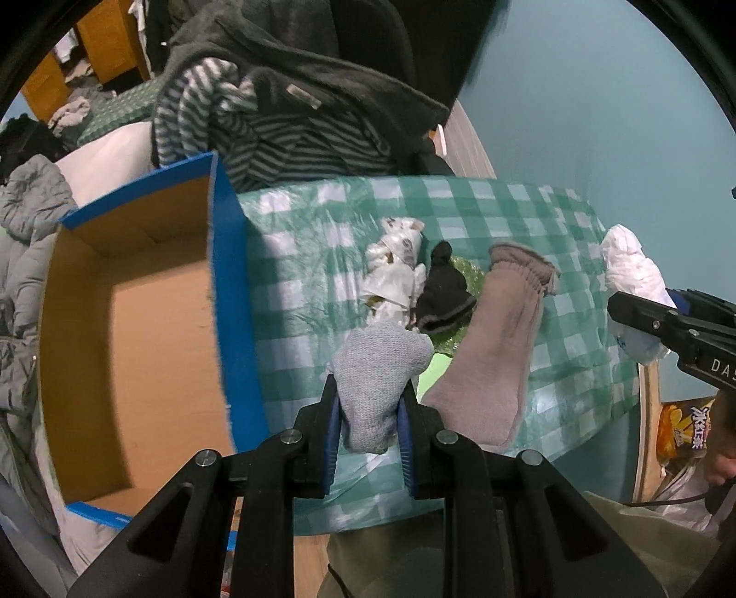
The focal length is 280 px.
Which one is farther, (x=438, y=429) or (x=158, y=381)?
(x=158, y=381)

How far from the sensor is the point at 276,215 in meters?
0.304

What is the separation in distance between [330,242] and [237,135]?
0.323m

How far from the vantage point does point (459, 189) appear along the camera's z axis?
343 mm

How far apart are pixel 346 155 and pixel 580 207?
443mm

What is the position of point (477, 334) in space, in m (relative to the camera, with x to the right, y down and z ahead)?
(0.100, 0.022, 0.240)

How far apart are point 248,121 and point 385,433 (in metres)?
0.511

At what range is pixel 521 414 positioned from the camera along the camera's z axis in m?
0.245

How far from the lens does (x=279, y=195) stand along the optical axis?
0.311 m

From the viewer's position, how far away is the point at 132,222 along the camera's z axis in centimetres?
22.2

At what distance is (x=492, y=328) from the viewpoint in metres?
0.237

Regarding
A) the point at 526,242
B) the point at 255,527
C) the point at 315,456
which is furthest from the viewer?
the point at 526,242

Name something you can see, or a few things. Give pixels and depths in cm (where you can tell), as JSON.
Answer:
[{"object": "taupe sock", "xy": [497, 341], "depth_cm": 23.5}, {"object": "grey cuff", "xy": [444, 290], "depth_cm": 25.1}, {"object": "snack packet", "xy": [686, 428]}, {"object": "crumpled white wrapper", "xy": [396, 267], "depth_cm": 25.5}, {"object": "grey jacket", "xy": [23, 230]}, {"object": "light grey sock", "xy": [380, 364], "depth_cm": 10.2}]

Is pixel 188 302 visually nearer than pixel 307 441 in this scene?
No

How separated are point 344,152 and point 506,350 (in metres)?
0.433

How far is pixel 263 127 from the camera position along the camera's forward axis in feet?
1.339

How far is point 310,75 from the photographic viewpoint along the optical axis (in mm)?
322

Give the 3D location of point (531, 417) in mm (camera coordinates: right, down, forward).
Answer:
(193, 125, 271)
